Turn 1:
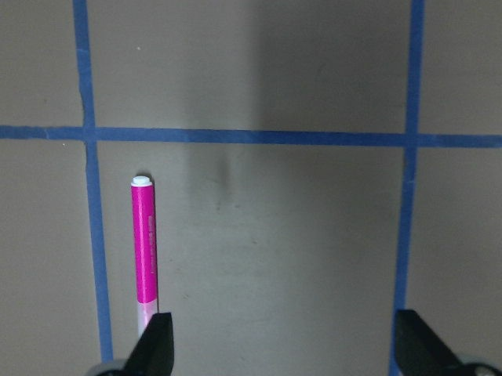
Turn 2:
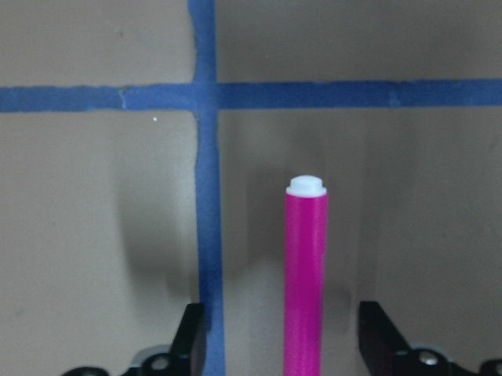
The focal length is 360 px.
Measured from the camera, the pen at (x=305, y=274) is 143 millimetres away.
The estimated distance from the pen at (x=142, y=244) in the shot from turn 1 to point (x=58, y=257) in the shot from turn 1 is 71 millimetres.
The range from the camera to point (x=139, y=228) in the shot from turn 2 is 149 millimetres.
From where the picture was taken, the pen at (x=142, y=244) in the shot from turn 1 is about 282 millimetres away.
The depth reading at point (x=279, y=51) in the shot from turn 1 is 261 millimetres.
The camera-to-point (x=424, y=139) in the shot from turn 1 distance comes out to 274 millimetres.
